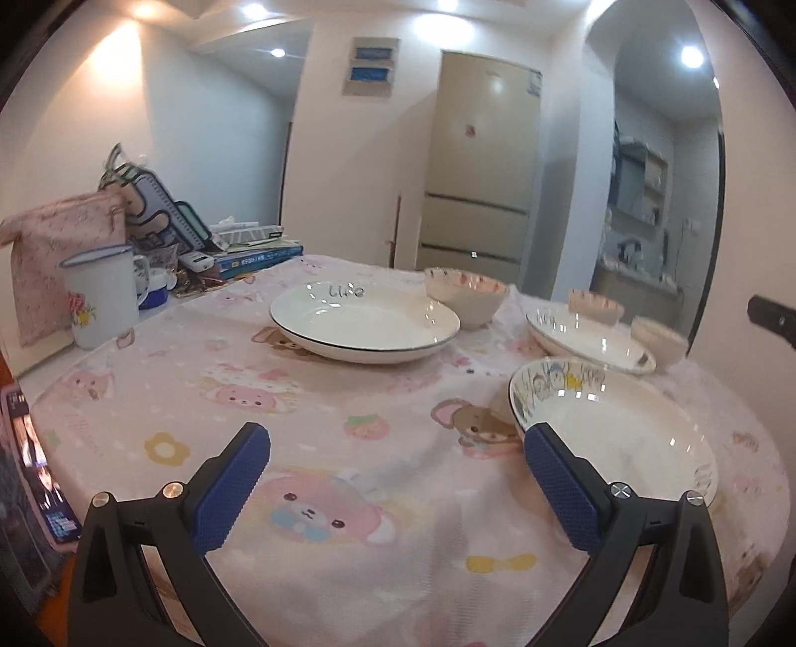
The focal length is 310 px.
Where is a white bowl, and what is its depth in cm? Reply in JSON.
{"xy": [471, 295], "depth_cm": 36.1}
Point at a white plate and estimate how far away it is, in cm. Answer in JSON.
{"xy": [363, 324], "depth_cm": 34.3}
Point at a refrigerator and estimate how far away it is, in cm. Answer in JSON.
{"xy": [482, 158], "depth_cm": 121.5}
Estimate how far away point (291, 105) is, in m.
3.255
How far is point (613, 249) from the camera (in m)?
1.744
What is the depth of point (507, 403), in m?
0.239
